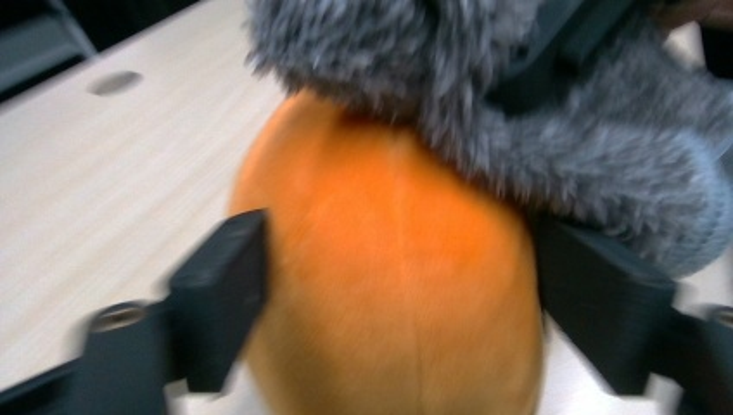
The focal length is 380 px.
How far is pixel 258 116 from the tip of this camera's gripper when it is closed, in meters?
0.243

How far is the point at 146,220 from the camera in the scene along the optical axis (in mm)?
247

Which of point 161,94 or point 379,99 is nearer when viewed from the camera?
point 379,99

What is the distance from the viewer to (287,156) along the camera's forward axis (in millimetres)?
86

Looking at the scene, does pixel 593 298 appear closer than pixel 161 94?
Yes

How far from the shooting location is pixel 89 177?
28.6 centimetres

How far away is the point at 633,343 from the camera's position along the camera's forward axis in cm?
6.3

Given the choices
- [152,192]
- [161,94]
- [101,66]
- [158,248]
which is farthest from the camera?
[101,66]

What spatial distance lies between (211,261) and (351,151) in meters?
0.036

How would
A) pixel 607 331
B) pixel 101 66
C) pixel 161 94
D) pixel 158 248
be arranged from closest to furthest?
1. pixel 607 331
2. pixel 158 248
3. pixel 161 94
4. pixel 101 66

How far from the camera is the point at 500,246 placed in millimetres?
77

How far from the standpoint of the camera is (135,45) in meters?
0.465

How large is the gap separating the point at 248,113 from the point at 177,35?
245 mm

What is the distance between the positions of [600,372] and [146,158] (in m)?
0.320

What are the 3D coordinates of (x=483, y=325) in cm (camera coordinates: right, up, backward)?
(2.3, -2.4, -7.5)

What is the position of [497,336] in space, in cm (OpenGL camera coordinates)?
(2.7, -2.6, -7.7)

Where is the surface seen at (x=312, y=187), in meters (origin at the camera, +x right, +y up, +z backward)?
(-0.012, 0.004, -0.081)

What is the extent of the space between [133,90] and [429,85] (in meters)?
0.403

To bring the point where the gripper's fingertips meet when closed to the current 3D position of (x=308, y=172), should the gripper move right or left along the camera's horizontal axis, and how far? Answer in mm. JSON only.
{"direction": "left", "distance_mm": 22}

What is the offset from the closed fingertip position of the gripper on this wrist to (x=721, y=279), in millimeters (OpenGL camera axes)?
(159, -26, -63)

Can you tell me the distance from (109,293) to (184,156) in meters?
0.120

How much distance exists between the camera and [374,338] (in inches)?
2.91

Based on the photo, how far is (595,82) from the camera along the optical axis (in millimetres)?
82

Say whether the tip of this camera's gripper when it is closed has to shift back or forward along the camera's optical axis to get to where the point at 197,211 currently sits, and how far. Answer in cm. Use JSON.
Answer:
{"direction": "forward", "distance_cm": 13.3}

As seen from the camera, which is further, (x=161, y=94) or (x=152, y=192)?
(x=161, y=94)

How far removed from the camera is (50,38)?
5.220 feet

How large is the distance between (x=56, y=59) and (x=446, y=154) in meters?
2.165
